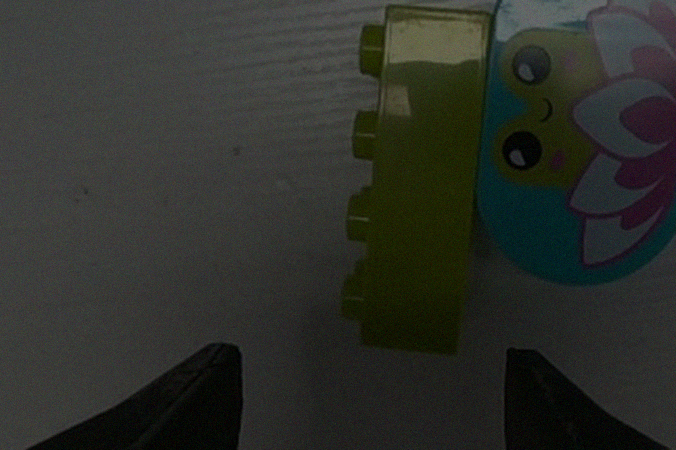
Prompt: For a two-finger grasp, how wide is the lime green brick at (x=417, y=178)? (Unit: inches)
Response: 0.8 inches.

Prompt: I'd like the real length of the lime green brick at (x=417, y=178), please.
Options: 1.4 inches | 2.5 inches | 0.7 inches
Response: 2.5 inches

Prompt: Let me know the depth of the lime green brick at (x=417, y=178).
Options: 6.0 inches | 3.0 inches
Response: 6.0 inches

